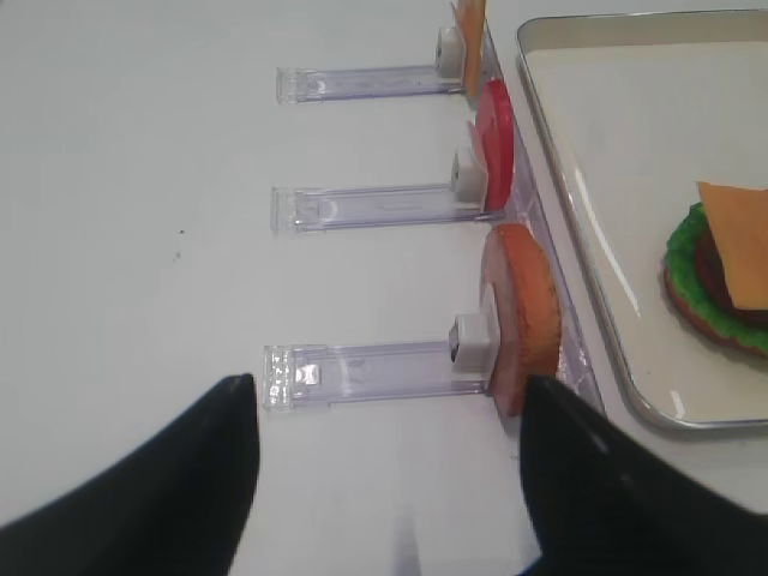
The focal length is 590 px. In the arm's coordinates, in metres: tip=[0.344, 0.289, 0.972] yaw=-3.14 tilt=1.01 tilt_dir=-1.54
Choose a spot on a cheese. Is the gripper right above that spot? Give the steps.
Cheese: pixel (737, 210)
Spot straight below the gripper: (404, 568)
Offset right in the picture ≈ 0.196 m
Offset up in the picture ≈ 0.174 m
Picture right, in the arm's axes = (cos(yaw), sin(yaw)) = (cos(-3.14), sin(-3.14)) = (-1.000, -0.002)
Picture up, in the arm's axes = (-sin(yaw), cos(yaw)) = (0.002, -1.000)
Move = offset right * picture right + offset up * picture up = 0.196 * (-1.000, -0.002) + 0.174 * (0.002, -1.000) = (-0.196, -0.174) m
Target = tip + move = (0.344, 0.289) + (-0.196, -0.174) = (0.148, 0.115) m
Distance to move = sqrt((-0.196)^2 + (-0.174)^2) = 0.262 m
Lined up (within 0.02 m)? 0.262 >= 0.02, so no
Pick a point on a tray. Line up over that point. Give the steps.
Tray: pixel (649, 102)
Spot straight below the gripper: (404, 568)
Offset right in the picture ≈ 0.206 m
Offset up in the picture ≈ 0.332 m
Picture right, in the arm's axes = (cos(yaw), sin(yaw)) = (cos(-3.14), sin(-3.14)) = (-1.000, -0.002)
Picture up, in the arm's axes = (-sin(yaw), cos(yaw)) = (0.002, -1.000)
Move = offset right * picture right + offset up * picture up = 0.206 * (-1.000, -0.002) + 0.332 * (0.002, -1.000) = (-0.205, -0.332) m
Target = tip + move = (0.344, 0.289) + (-0.205, -0.332) = (0.139, -0.043) m
Distance to move = sqrt((-0.205)^2 + (-0.332)^2) = 0.390 m
Lined up before moving (within 0.02 m)? 0.390 >= 0.02, so no
